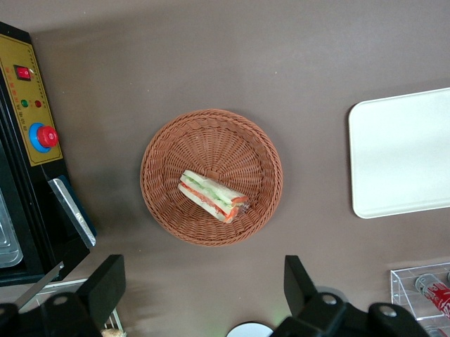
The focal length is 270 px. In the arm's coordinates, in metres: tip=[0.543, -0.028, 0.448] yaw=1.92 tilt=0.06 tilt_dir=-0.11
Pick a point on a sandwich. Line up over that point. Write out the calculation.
Sandwich: at (211, 196)
Going straight down, the gripper lands at: (225, 152)
Gap right in the image ≈ -0.025 m
Gap up in the image ≈ -0.074 m
Image right, in the arm's axes = (cos(yaw), sin(yaw)) = (cos(1.92), sin(1.92)) = (-0.342, 0.940)
Image up, in the arm's axes = (-sin(yaw), cos(yaw)) = (-0.940, -0.342)
Move = gap right × image right + gap up × image up = -0.025 × (-0.342, 0.940) + (-0.074) × (-0.940, -0.342) = (0.078, 0.002) m
Target = tip + move = (0.543, -0.028) + (0.078, 0.002) = (0.621, -0.026) m
Length of the move = √(0.078² + 0.002²) = 0.078 m
Lined up before moving (within 0.02 m)? 0.078 ≥ 0.02, so no
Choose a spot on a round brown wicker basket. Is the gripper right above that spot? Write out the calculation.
Round brown wicker basket: at (176, 154)
Going straight down, the gripper lands at: (225, 152)
Gap right in the image ≈ -0.106 m
Gap up in the image ≈ -0.006 m
Image right, in the arm's axes = (cos(yaw), sin(yaw)) = (cos(1.92), sin(1.92)) = (-0.342, 0.940)
Image up, in the arm's axes = (-sin(yaw), cos(yaw)) = (-0.940, -0.342)
Move = gap right × image right + gap up × image up = -0.106 × (-0.342, 0.940) + (-0.006) × (-0.940, -0.342) = (0.042, -0.098) m
Target = tip + move = (0.543, -0.028) + (0.042, -0.098) = (0.585, -0.126) m
Length of the move = √(0.042² + (-0.098)²) = 0.107 m
Lined up (within 0.02 m)? 0.107 ≥ 0.02, so no
